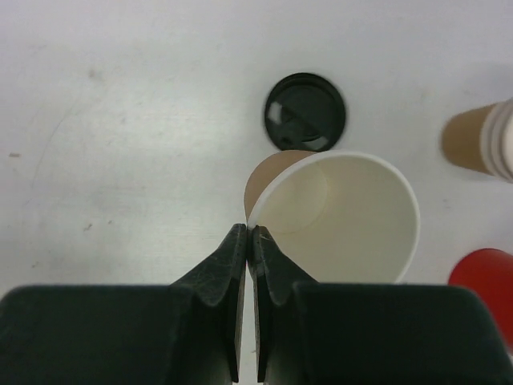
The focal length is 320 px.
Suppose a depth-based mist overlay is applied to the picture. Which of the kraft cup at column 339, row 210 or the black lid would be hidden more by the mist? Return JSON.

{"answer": "the black lid"}

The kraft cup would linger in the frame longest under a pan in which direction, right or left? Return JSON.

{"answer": "right"}

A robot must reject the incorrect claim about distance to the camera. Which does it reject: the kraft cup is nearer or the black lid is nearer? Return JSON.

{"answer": "the black lid is nearer"}

